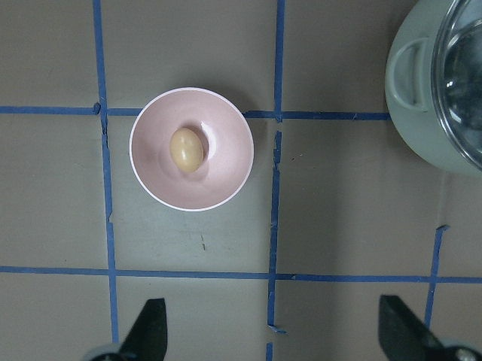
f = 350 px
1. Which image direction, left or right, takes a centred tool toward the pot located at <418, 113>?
right
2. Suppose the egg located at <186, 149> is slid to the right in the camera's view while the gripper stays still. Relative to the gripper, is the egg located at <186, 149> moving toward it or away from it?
toward it
